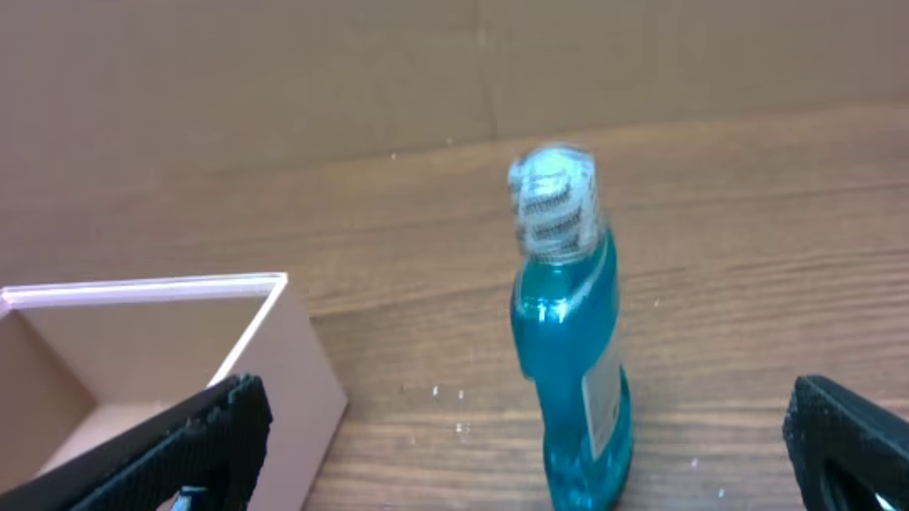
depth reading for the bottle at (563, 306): 0.194 m
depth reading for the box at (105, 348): 0.338 m
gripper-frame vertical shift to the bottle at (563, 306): 0.042 m down
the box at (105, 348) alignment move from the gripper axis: 0.261 m left and 0.150 m down
